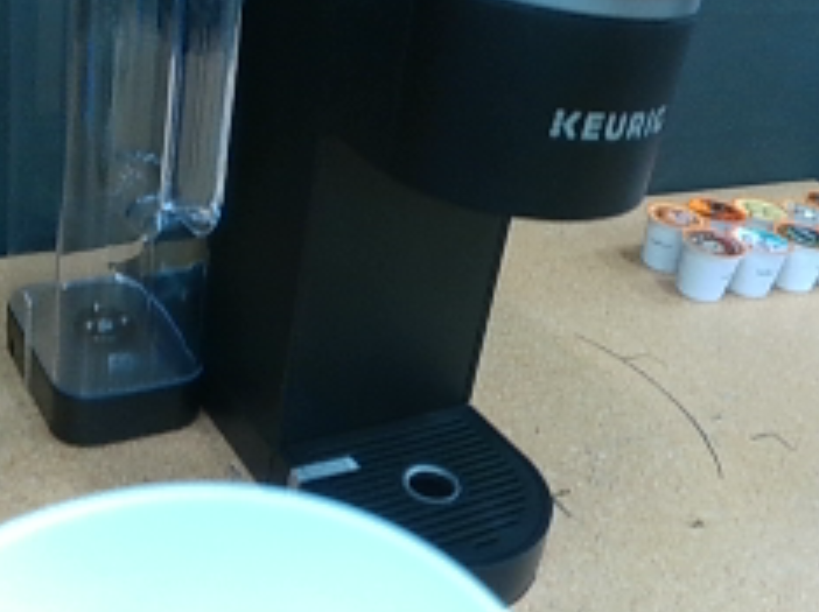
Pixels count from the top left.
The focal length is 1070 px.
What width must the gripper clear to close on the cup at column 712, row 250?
4.1 cm

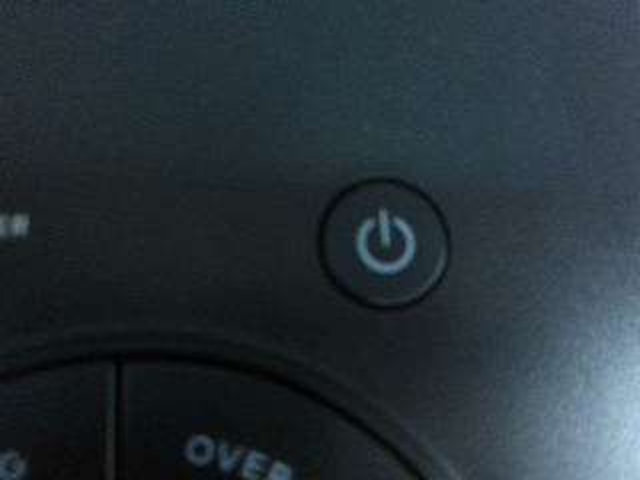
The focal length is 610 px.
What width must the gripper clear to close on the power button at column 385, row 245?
1.2 cm

